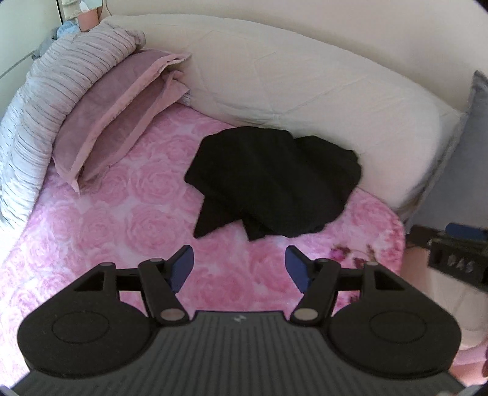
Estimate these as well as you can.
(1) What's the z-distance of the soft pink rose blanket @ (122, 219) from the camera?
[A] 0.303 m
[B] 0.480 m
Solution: [B] 0.480 m
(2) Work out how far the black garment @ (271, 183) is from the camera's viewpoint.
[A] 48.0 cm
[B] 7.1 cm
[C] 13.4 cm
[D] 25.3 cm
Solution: [A] 48.0 cm
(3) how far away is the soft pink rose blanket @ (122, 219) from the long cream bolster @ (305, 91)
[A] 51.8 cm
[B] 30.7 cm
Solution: [A] 51.8 cm
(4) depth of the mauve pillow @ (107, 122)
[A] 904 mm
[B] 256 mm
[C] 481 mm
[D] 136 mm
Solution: [C] 481 mm
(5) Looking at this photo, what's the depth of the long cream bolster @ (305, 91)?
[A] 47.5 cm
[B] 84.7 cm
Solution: [A] 47.5 cm
